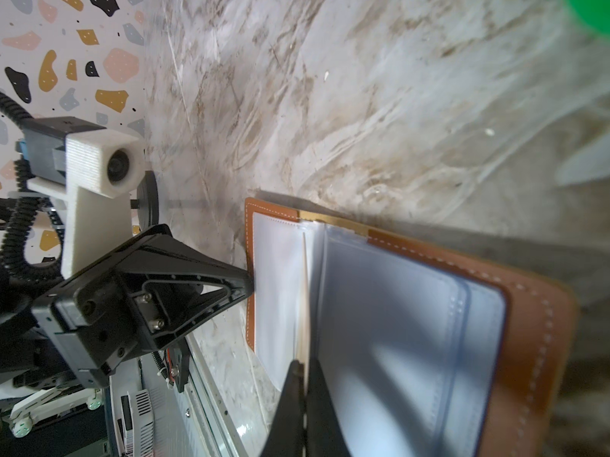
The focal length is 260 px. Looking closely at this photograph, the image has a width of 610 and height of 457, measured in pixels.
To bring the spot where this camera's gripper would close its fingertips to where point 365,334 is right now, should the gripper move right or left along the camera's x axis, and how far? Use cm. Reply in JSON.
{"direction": "right", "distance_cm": 2.6}

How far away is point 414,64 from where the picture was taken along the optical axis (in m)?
0.088

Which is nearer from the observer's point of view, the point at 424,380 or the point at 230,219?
the point at 424,380

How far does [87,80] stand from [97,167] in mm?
518

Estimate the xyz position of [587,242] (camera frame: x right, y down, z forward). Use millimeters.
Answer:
(66, 3, 60)

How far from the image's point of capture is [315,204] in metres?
0.131

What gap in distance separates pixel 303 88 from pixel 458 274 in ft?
0.361

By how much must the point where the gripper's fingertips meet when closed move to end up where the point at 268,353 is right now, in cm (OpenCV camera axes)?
(-2.3, 2.8, 7.5)

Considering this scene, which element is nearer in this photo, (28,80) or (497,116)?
(497,116)

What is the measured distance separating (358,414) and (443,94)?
0.398ft

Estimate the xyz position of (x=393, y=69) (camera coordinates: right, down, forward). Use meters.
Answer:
(0.033, -0.055, 0.094)

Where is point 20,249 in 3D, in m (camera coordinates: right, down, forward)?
(-0.183, 0.013, 0.165)

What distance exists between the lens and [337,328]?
0.119 metres

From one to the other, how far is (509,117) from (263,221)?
124mm

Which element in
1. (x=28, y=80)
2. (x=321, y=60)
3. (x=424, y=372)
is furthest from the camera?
(x=28, y=80)

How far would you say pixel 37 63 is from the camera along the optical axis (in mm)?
442

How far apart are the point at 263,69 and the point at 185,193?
0.650ft

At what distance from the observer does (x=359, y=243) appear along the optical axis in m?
0.106

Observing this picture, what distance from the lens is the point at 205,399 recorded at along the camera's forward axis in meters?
0.290

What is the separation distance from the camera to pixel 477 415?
74 millimetres

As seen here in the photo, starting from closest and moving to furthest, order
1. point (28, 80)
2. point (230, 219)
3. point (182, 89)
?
1. point (230, 219)
2. point (182, 89)
3. point (28, 80)

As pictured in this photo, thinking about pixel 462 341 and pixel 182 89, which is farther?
pixel 182 89

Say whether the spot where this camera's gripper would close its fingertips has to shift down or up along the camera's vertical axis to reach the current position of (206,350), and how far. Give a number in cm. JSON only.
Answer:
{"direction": "down", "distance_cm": 7.4}

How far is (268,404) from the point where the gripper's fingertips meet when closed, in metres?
0.111

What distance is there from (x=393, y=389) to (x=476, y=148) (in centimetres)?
8.3

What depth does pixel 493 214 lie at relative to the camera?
74 mm

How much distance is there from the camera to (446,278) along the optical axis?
0.259ft
